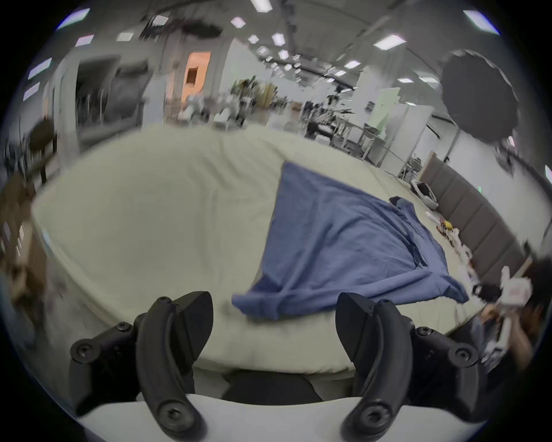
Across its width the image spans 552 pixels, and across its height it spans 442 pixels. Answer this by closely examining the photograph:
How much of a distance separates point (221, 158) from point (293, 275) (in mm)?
398

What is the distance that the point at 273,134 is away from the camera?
2.749 feet

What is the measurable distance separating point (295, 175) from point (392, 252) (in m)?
0.338

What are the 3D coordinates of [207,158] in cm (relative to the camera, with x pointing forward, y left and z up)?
(43.5, 20.3, 18.9)

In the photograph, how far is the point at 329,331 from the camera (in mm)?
177

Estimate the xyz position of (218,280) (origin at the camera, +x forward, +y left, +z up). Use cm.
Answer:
(19.7, 7.5, -7.8)

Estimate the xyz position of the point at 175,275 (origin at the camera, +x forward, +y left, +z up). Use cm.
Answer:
(18.2, 13.3, -7.1)

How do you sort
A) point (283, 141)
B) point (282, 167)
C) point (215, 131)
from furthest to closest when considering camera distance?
point (283, 141) → point (215, 131) → point (282, 167)

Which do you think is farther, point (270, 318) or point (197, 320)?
point (270, 318)

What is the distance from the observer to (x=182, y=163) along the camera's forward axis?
0.382 m

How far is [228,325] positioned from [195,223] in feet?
0.565

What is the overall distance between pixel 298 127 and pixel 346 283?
511.3 cm

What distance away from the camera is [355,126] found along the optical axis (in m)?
3.355

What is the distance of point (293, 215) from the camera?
0.322 metres

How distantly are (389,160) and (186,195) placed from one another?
382.7cm

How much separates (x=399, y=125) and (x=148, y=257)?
14.056 ft

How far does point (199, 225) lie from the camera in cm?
25.5

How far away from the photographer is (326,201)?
1.329 feet

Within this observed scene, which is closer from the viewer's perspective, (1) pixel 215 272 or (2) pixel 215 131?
(1) pixel 215 272

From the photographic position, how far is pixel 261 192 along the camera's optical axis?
1.188 feet

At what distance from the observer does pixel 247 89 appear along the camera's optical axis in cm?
466.2

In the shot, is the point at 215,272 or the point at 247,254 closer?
the point at 215,272

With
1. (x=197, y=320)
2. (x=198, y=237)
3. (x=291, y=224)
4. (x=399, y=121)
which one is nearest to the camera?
(x=197, y=320)
